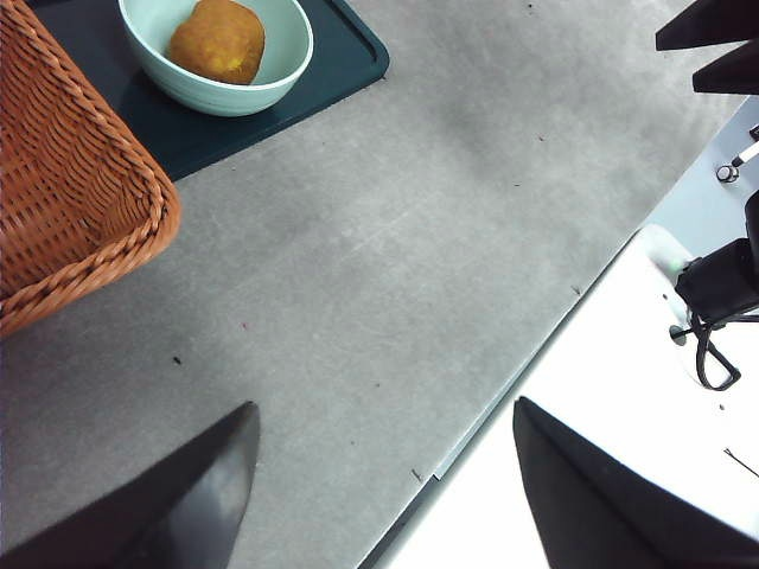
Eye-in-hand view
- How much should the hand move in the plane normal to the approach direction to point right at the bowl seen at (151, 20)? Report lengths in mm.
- 161 millimeters left, 111 millimeters up
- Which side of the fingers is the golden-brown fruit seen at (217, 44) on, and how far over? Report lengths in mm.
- 111 millimeters left
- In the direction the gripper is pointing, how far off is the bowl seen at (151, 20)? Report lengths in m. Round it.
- 0.30 meters
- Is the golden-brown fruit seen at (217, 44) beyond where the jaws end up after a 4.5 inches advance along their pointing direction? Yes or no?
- Yes
